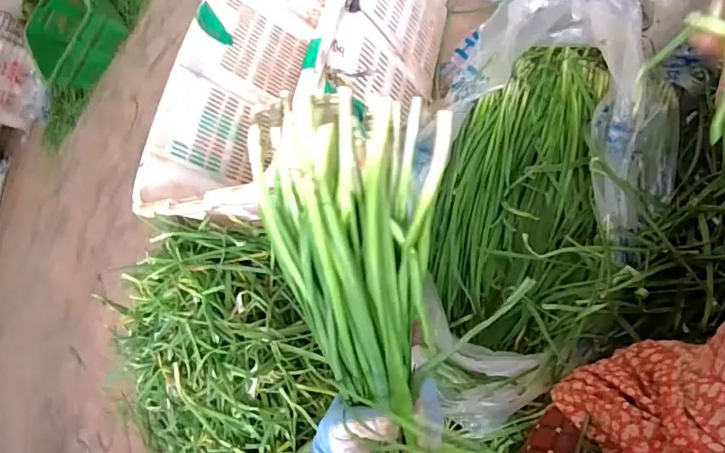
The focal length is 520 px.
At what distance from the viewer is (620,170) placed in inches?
22.22

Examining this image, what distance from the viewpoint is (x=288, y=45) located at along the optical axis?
1159 mm

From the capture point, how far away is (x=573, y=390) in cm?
45.0

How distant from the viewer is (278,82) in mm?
1133

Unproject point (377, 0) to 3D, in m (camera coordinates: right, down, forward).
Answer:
(0.002, -0.385, 0.833)

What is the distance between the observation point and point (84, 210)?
1.568 m

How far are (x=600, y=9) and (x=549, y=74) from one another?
208 mm

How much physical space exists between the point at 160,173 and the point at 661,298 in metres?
0.849

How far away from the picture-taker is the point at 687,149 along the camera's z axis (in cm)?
65.6

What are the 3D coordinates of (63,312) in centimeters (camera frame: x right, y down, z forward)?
(-98.8, 22.0, 144.4)

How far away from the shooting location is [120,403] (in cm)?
118.0

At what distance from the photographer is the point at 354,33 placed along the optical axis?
2.564 feet

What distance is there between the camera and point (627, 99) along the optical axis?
53.4cm

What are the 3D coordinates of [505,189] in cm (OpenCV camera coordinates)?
(20.3, -5.4, 72.2)

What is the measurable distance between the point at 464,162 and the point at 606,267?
0.953 ft
